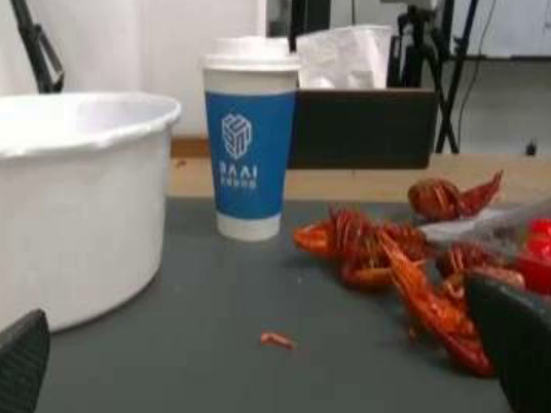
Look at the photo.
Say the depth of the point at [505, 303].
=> 11.0 cm
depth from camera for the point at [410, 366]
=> 27.9 cm
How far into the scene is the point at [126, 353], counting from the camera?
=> 27.3 cm
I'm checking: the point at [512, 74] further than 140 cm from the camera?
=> yes
